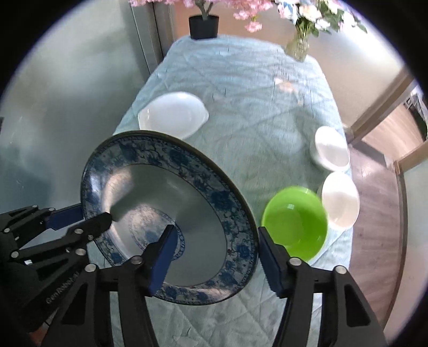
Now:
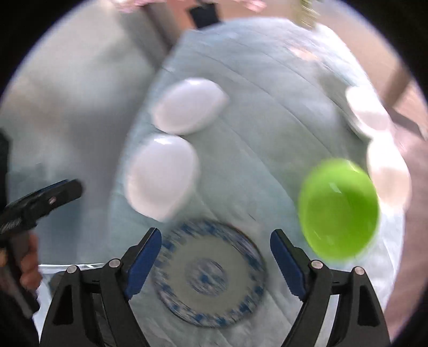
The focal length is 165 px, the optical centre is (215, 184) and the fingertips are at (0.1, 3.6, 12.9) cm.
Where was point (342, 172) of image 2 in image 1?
[299, 195]
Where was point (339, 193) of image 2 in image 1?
[295, 212]
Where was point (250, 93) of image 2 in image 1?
[228, 114]
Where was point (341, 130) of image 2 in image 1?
[304, 160]
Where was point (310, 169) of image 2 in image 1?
[271, 189]
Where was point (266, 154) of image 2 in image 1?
[235, 171]
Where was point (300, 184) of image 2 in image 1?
[261, 200]
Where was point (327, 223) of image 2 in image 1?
[282, 235]
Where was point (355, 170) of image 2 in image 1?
[311, 195]
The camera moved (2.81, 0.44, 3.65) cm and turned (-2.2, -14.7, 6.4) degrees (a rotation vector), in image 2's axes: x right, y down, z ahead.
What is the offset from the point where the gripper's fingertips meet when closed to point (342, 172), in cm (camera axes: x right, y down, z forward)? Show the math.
In image 1: (299, 195)
Lens distortion: too large to triangulate
Depth by eye ~ 17.0 cm
Right of the camera ~ 16.9 cm
Down from the camera ~ -1.6 cm
Offset = (right, down, depth) - fingertips = (16.9, -1.6, 17.0) - (0.1, 3.6, 12.9) = (16.8, -5.2, 4.1) cm
Between the fingers? no
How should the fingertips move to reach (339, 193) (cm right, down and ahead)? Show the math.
In image 1: (295, 212)
Lens distortion: too large to triangulate
Depth by eye ~ 18.1 cm
Right of the camera ~ 17.4 cm
Down from the camera ~ 1.3 cm
Offset = (right, down, depth) - fingertips = (17.4, 1.3, 18.1) - (0.1, 3.6, 12.9) = (17.3, -2.3, 5.2) cm
Between the fingers? no
